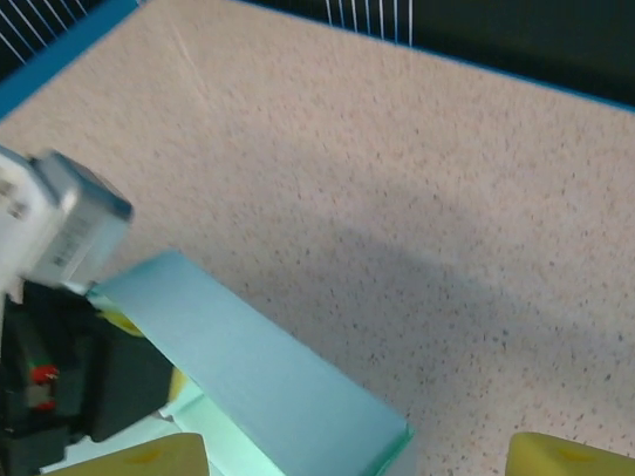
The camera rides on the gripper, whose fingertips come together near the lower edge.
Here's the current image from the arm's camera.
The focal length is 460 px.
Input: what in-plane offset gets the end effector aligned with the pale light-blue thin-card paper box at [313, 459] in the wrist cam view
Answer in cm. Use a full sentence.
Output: To center the pale light-blue thin-card paper box on the tool axis, the gripper moves 1.2cm left and 3.5cm down.
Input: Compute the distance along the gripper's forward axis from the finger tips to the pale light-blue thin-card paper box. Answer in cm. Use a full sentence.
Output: Depth-wise, along the approach, the pale light-blue thin-card paper box lies in front of the fingers by 3.2cm.
